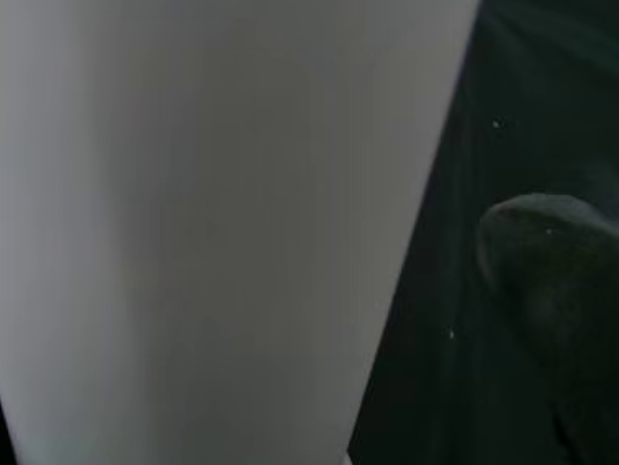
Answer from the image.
From where the picture was taken, the spot at x=69, y=451 is about 6.2 cm away.
From where the picture was taken, the spot at x=51, y=418 is about 6.1 cm away.
From where the picture was taken, the spot at x=595, y=220 is about 8.5 cm away.
From where the picture was taken, the spot at x=49, y=439 is about 6.2 cm away.
From where the picture was taken, the spot at x=300, y=447 is about 6.6 cm away.
From where the picture was taken, the spot at x=549, y=251 is about 8.6 cm away.
